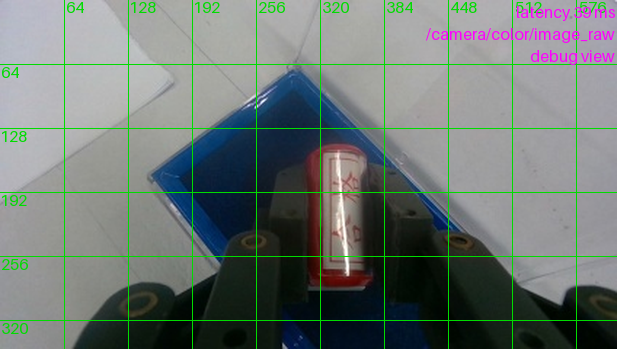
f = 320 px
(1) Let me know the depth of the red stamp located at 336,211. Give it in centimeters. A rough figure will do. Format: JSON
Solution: {"answer_cm": 9}
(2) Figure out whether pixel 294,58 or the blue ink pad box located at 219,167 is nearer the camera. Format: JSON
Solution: {"answer": "blue ink pad box located at 219,167"}
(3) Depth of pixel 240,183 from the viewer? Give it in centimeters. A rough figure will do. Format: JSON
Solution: {"answer_cm": 14}
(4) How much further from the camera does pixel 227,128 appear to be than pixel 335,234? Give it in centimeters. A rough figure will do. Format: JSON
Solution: {"answer_cm": 6}
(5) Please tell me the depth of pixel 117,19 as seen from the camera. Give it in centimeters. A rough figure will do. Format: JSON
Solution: {"answer_cm": 18}
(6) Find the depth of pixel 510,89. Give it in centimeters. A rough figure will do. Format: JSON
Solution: {"answer_cm": 17}
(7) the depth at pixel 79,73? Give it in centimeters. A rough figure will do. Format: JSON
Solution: {"answer_cm": 16}
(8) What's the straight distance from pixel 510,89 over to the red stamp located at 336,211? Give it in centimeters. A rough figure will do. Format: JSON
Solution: {"answer_cm": 14}
